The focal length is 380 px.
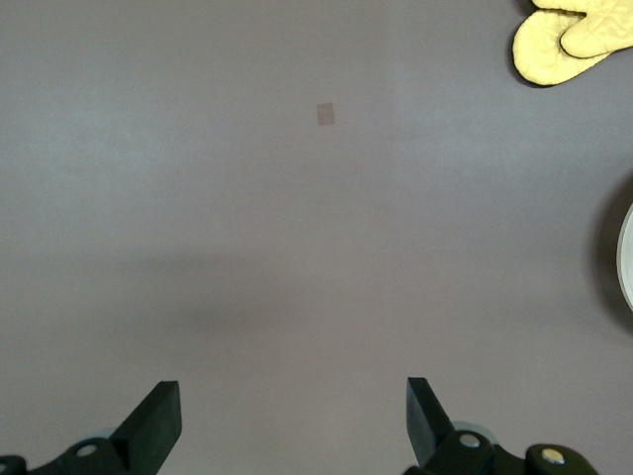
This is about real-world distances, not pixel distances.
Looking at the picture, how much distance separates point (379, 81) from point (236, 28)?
21.4 centimetres

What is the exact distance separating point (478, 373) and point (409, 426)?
0.52 metres

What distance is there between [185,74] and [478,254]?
1.643 feet

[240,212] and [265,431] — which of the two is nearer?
[240,212]

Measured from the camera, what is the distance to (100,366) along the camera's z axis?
2.036 feet

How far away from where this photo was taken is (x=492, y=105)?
535mm

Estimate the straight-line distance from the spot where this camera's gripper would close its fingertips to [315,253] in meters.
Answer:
0.41

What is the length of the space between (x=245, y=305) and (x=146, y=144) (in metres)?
0.28

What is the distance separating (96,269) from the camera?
1.956 ft

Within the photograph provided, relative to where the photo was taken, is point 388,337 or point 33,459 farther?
point 33,459

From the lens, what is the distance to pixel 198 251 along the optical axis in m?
0.58

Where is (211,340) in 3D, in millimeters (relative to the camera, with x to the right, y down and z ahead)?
(-172, 157, 605)

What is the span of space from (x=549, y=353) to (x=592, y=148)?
309 millimetres

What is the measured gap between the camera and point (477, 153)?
1.791 feet

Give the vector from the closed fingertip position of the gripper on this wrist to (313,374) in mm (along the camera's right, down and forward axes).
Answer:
(0, 148, 442)

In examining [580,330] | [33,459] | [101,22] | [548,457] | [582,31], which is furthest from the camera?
[33,459]

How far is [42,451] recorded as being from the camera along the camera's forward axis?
2.127 ft

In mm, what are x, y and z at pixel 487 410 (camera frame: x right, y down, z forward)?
(265, 266, 602)

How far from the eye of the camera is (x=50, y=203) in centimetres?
58.4

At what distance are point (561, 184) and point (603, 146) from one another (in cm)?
7.6

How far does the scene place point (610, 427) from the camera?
1.961 ft

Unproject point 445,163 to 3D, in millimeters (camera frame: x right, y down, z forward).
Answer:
(181, -112, 550)

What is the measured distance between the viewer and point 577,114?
532 millimetres

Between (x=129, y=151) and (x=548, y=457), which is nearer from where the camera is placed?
(x=548, y=457)

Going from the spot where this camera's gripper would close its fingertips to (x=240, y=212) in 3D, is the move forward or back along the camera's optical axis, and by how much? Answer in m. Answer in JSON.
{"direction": "forward", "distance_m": 0.408}

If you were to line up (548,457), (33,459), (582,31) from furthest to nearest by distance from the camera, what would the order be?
(33,459), (582,31), (548,457)

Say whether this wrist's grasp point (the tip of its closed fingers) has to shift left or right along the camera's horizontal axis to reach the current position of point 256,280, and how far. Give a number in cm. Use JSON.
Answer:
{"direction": "left", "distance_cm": 8.6}
